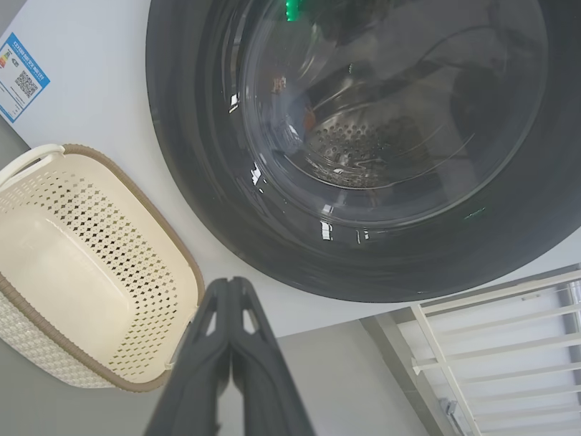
Q: What is the Euclidean distance between point [348, 336] and point [356, 398], in millimeters?
A: 220 millimeters
Q: What is the Euclidean distance between point [13, 323] and point [432, 265], in millimeters?
A: 441 millimeters
Q: What is the Euclidean distance between point [415, 151] and point [325, 163], in millimeters?
A: 96 millimeters
